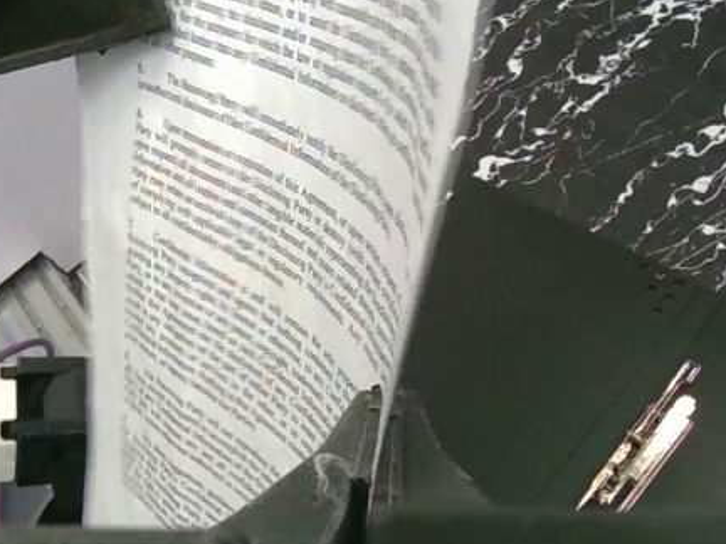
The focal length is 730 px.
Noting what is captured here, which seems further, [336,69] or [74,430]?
[74,430]

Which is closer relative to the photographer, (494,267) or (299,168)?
(299,168)

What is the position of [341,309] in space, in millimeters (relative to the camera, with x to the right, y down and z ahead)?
(-5, 9, 170)

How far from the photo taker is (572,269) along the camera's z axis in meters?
0.583

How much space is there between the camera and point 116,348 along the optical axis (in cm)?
24.9

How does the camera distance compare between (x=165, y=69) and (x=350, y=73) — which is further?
(x=165, y=69)

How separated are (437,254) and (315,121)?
0.474 metres

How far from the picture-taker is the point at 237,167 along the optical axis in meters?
0.193

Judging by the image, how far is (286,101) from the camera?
0.177 metres

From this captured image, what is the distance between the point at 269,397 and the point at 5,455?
0.349m

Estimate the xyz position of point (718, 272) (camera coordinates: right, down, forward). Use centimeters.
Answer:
(27.3, 0.0, 53.9)

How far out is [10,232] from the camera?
2.542 feet

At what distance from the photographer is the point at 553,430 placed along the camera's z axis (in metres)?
0.507

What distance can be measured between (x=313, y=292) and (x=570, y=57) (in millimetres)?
636

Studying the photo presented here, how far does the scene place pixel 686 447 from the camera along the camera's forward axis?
18.47 inches

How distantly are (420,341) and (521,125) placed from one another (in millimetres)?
249

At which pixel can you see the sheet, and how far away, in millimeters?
[263, 214], 189 millimeters

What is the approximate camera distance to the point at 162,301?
0.736 ft
